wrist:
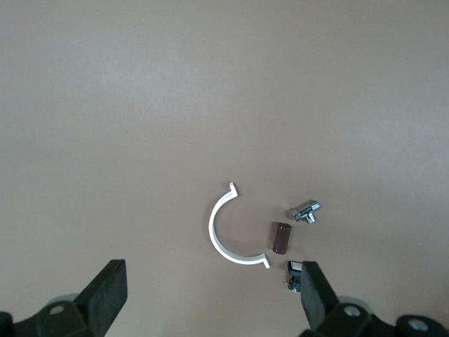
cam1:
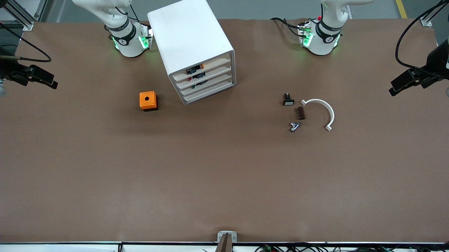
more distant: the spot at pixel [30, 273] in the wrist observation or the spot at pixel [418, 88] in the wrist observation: the spot at pixel [30, 273] in the wrist observation
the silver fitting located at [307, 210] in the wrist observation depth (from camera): 61.6 cm
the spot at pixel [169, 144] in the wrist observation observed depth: 63.2 cm
